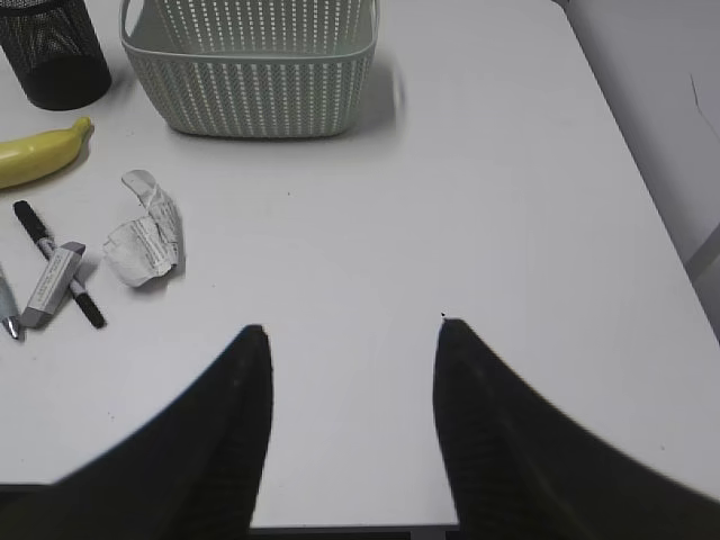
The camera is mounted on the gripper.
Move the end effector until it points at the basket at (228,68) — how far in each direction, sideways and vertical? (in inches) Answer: left 3.5 in, up 1.0 in
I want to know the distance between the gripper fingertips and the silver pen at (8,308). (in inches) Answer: 13.3 in
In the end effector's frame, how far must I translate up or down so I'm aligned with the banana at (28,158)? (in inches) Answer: down 1.6 in
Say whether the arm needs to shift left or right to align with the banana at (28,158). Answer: left
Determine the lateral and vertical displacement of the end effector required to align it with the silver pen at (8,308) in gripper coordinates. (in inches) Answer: left 8.9 in, down 4.5 in
